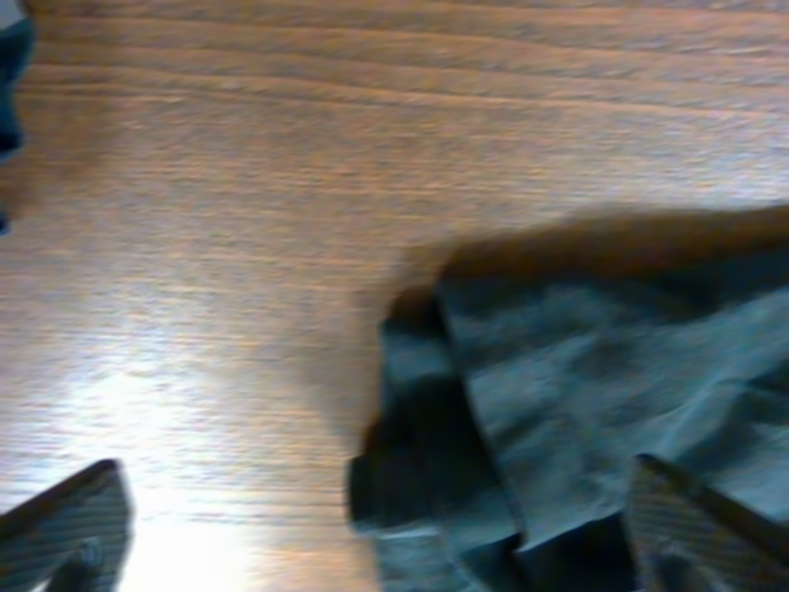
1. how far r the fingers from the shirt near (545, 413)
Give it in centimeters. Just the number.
7.5
